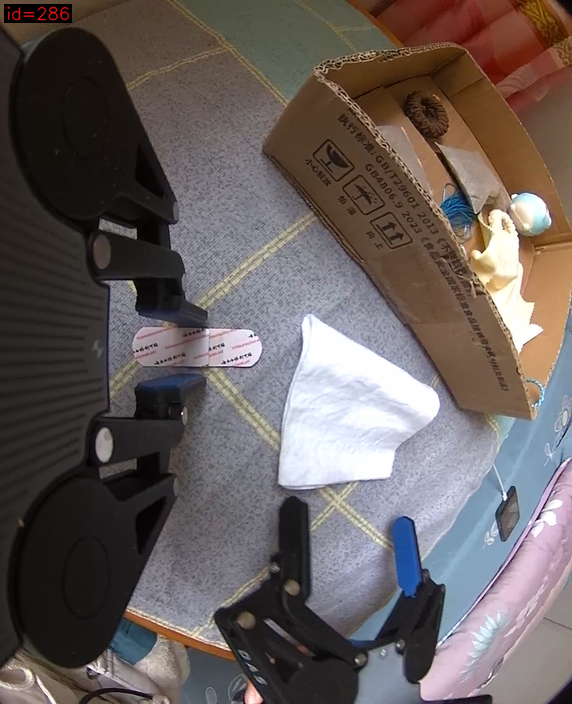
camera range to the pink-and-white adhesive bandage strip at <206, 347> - 17.4 centimetres
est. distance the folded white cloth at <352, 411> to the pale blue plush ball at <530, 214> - 27.9 centimetres
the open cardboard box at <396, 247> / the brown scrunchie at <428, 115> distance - 16.0 centimetres
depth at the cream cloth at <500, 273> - 21.4 centimetres
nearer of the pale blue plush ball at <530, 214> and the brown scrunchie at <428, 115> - the brown scrunchie
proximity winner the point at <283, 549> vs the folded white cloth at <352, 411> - the point at <283, 549>
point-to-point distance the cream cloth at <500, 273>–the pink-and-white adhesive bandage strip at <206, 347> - 23.0 centimetres
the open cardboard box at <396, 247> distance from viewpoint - 17.0 centimetres
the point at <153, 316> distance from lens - 11.1 centimetres
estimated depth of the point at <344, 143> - 13.4 centimetres
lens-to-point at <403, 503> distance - 23.2 centimetres
